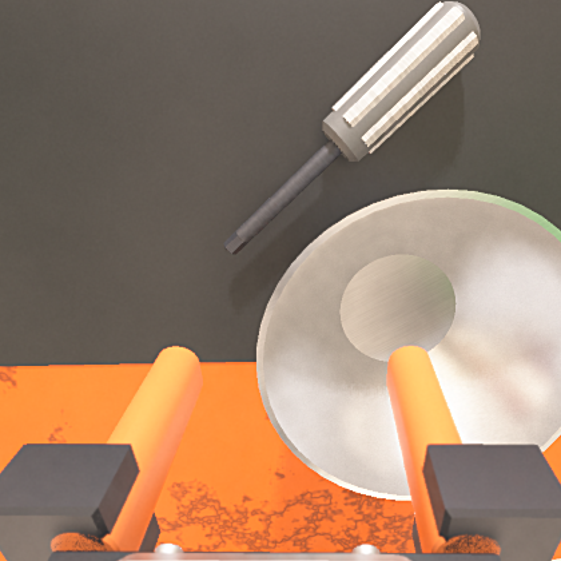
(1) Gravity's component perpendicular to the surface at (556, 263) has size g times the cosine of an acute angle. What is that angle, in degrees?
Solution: 67
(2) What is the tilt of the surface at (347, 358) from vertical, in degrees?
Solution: 42
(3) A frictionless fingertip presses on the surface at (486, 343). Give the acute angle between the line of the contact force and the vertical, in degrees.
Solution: 51
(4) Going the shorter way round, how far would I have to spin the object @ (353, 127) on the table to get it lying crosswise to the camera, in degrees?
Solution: 45
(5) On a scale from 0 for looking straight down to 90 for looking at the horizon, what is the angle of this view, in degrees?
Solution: 19
